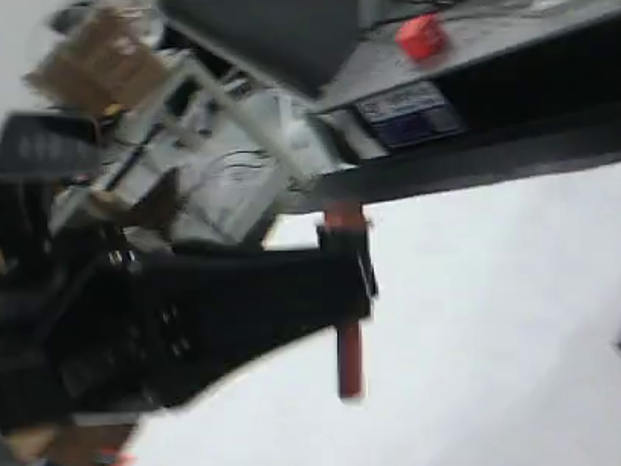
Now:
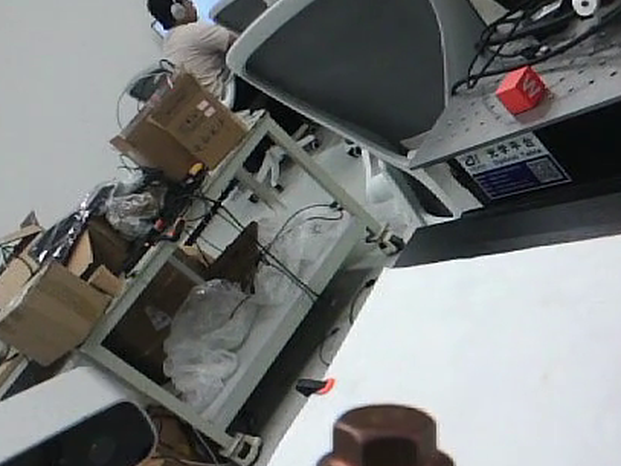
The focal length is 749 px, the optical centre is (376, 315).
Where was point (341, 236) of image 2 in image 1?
[263, 184]
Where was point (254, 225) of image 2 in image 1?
[173, 171]
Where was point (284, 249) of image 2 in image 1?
[205, 197]
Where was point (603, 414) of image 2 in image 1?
[463, 349]
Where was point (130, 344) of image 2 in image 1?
hidden
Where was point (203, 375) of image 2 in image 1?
hidden
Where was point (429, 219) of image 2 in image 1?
[341, 167]
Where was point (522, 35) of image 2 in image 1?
out of view
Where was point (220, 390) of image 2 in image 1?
hidden
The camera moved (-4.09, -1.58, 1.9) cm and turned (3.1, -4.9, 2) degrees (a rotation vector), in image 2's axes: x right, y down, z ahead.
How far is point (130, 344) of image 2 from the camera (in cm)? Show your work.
Match in image 1: hidden, so can't triangulate
Depth by eye ≈ 202.9 cm
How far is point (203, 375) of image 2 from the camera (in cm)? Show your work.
Match in image 1: hidden, so can't triangulate
Depth by eye ≈ 204.8 cm
